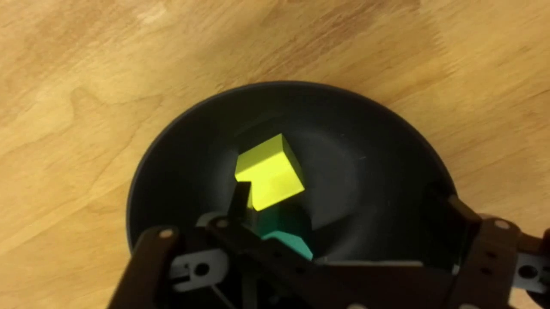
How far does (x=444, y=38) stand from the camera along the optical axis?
187 millimetres

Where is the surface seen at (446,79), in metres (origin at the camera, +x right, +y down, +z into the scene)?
(0.105, -0.047, 0.194)

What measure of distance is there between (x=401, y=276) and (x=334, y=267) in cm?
1.9

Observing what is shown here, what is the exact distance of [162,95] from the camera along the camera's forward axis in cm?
21.2

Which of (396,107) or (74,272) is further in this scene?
(74,272)

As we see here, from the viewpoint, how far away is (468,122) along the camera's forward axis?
200mm

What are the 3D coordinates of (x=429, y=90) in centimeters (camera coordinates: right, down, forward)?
(9.6, -4.1, 19.7)

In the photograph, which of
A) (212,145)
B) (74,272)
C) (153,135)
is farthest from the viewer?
(74,272)

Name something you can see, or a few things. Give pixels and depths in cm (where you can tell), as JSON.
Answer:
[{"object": "green block", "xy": [288, 241]}, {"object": "yellow block", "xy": [275, 171], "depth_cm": 18.6}]

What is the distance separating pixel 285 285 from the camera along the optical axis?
0.261ft

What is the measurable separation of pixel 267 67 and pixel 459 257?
0.479 feet

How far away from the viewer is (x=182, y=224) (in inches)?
8.09

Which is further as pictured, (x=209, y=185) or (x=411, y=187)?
(x=209, y=185)

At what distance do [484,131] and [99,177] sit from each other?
270 millimetres

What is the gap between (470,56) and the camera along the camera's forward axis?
0.189 meters

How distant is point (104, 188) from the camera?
0.239 m

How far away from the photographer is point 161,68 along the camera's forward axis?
8.14 inches

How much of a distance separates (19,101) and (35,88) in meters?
0.017
